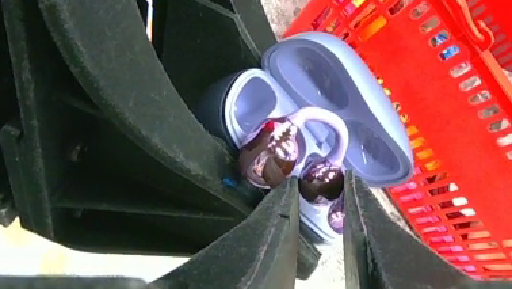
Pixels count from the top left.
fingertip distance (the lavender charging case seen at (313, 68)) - 3 cm
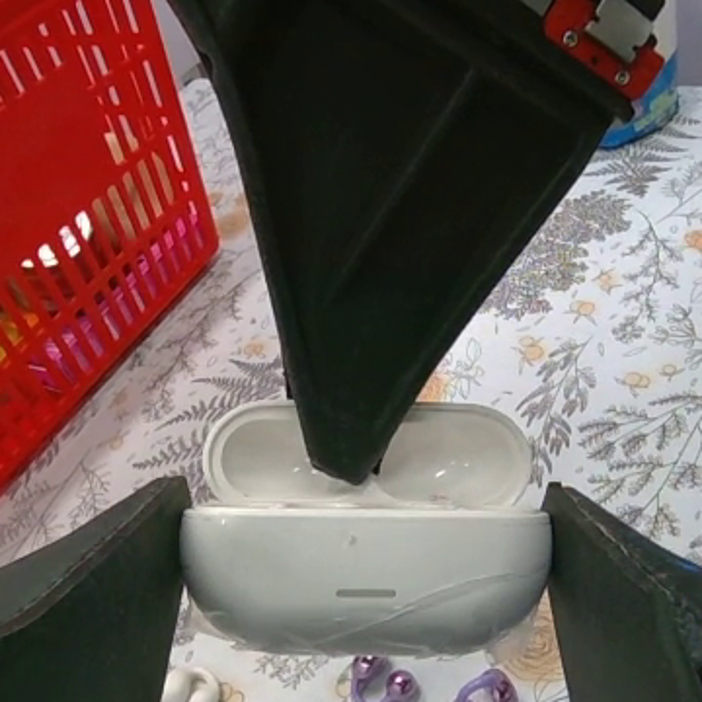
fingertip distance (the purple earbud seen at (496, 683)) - 19 cm
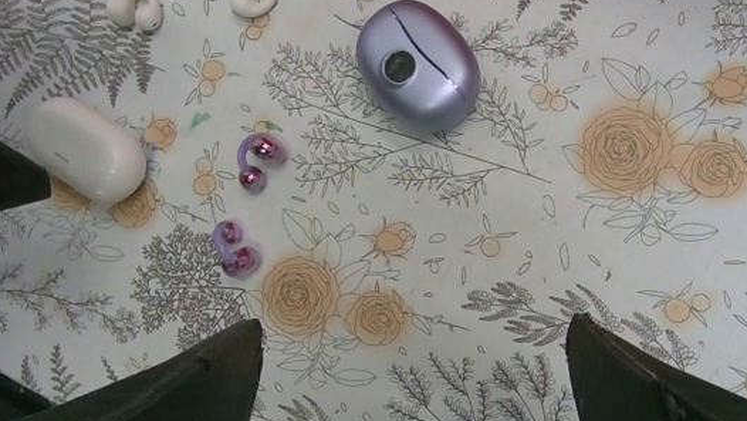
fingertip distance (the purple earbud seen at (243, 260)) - 15 cm
